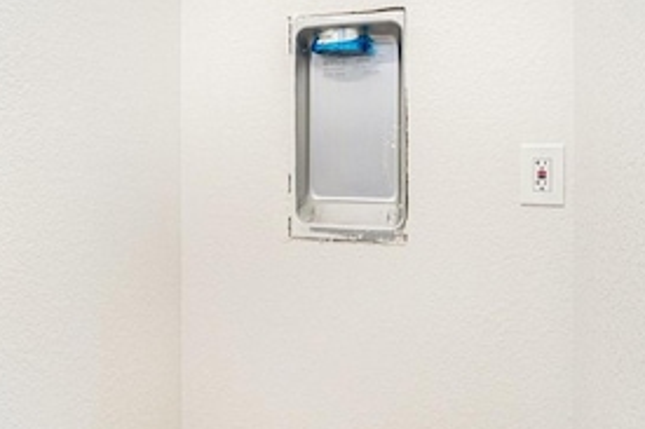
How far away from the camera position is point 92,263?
4.08 feet

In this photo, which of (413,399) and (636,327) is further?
(413,399)

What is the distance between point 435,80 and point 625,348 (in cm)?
73

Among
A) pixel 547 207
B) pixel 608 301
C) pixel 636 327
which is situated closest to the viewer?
pixel 636 327

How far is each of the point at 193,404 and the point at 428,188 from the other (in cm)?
85

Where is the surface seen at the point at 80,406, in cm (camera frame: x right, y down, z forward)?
(-51, 40, 122)

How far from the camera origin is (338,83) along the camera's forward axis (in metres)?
1.60

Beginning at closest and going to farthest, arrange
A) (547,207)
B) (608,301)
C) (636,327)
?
(636,327) → (608,301) → (547,207)

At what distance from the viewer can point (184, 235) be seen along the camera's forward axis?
65.6 inches

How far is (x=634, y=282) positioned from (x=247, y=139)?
94cm

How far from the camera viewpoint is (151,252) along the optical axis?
1503mm

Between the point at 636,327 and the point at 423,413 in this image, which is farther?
the point at 423,413

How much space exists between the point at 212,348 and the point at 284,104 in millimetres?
688

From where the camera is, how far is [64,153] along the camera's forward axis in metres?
1.13

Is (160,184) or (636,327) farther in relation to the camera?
(160,184)

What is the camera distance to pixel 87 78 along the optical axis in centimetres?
120

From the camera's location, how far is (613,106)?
1.09m

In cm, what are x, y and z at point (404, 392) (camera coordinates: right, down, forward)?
(17, 42, 158)

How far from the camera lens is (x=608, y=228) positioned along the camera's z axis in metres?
1.15

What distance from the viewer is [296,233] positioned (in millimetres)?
1605

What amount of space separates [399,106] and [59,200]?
2.79 ft

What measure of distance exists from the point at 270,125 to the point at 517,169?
583 mm

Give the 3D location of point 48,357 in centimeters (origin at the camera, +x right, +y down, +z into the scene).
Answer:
(-53, 27, 110)
